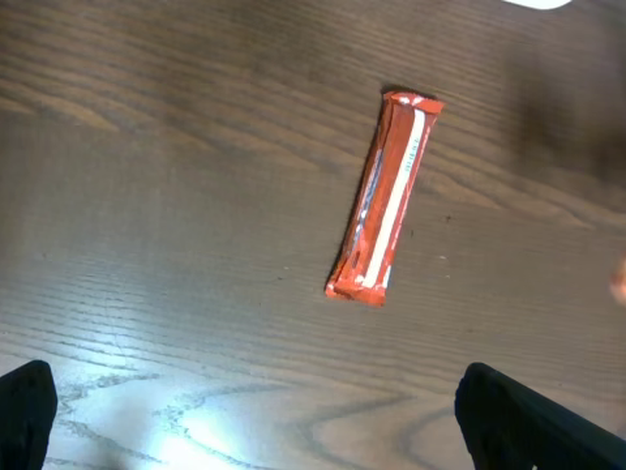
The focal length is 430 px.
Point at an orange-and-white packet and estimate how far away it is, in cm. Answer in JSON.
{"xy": [359, 281], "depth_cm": 34.9}
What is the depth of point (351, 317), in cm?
36.7
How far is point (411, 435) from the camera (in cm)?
38.5
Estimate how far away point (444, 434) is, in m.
0.391
